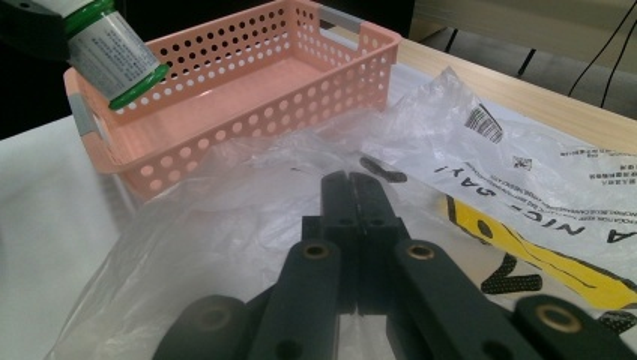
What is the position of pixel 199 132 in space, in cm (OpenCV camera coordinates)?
(-8.9, -3.5, 24.4)

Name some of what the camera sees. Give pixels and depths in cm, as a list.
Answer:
- barcode [481, 122]: 29.0 cm
- basket [248, 96]: 42.9 cm

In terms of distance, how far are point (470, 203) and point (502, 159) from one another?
0.051 meters

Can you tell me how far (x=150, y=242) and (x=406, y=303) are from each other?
0.257 m

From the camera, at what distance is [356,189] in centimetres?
10.2

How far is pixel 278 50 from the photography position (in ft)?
1.566

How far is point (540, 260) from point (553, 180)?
85 millimetres

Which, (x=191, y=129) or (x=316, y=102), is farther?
(x=191, y=129)

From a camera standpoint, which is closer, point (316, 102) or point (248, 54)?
point (316, 102)

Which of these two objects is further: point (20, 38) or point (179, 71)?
point (179, 71)

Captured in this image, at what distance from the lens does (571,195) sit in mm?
251

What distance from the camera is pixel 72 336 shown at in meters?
0.229

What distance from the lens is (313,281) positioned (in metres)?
0.061

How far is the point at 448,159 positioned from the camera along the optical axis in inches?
11.85

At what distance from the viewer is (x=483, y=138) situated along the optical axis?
0.289 metres

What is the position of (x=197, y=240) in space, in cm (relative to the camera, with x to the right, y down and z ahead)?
(-9.8, 5.0, 26.6)

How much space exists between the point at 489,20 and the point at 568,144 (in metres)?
1.378

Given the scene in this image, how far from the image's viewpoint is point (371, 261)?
0.079 m
